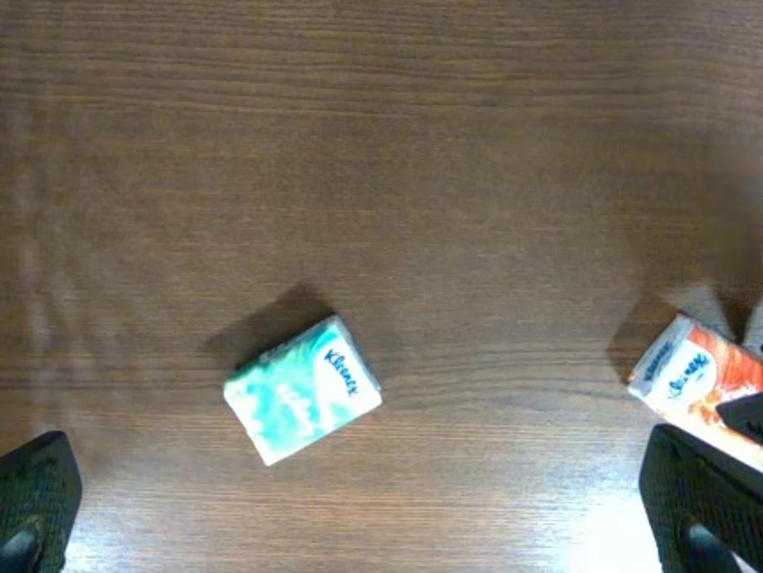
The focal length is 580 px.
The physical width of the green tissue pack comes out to 7 cm.
